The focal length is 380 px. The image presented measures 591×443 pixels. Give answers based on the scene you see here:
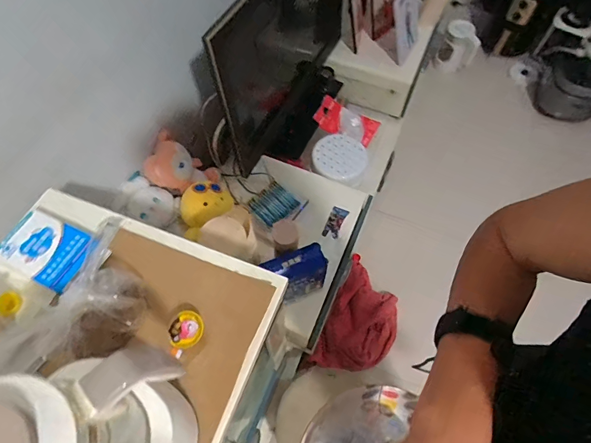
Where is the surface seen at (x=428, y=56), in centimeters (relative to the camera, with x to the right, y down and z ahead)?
(67.0, -83.2, 189.3)

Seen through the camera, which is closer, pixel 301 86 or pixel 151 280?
pixel 151 280

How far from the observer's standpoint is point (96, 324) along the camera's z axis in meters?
0.459

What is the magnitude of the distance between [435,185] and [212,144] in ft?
3.465

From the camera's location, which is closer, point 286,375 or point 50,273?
point 50,273

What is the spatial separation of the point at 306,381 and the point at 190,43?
97.4 cm

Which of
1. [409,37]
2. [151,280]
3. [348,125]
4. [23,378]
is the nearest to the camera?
[23,378]

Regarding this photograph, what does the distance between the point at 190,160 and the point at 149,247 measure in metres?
0.558

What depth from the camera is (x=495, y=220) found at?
0.373 m

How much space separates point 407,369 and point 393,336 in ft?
0.368

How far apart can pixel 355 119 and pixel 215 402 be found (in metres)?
1.065

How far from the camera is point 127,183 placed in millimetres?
991

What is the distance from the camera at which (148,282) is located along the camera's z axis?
1.758ft

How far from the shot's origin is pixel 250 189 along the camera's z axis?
1.171m

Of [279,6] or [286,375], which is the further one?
[279,6]

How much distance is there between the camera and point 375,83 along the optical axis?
4.818 feet

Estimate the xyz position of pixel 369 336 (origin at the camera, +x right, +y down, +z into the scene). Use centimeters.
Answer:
(25.3, 39.2, 127.5)

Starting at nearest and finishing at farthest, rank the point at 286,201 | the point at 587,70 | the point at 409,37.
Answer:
1. the point at 286,201
2. the point at 409,37
3. the point at 587,70

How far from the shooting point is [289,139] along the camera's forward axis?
1.404 m

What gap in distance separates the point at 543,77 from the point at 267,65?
4.606 feet

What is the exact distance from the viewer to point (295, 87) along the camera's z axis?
141.1 centimetres

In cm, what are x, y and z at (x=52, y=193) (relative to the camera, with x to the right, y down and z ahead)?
(-39.0, -4.5, 60.0)

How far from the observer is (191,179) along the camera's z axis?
1.071 metres
